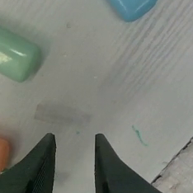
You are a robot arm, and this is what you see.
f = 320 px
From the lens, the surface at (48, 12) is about 7.6 inches away.
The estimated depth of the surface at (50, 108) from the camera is 8.3 inches.
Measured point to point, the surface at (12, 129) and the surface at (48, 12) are 3.1 inches apart.
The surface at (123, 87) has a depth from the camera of 8.1 inches.
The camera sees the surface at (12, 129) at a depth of 8.4 inches.
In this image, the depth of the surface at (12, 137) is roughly 8.5 inches.
